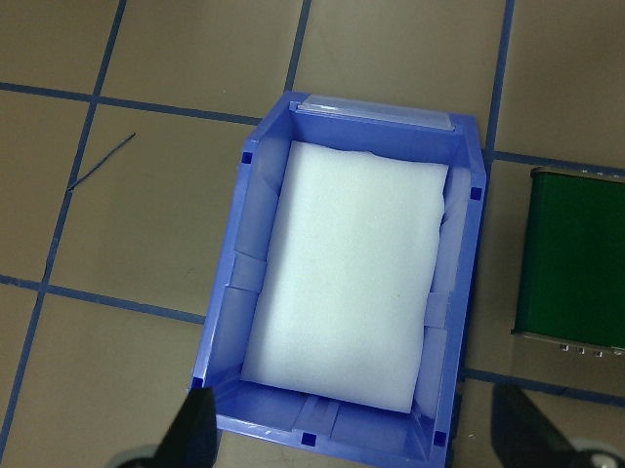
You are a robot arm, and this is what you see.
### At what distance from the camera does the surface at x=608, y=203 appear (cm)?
41.5 centimeters

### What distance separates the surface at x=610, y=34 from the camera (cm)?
51.0 centimeters

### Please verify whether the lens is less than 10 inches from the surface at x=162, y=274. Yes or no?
no

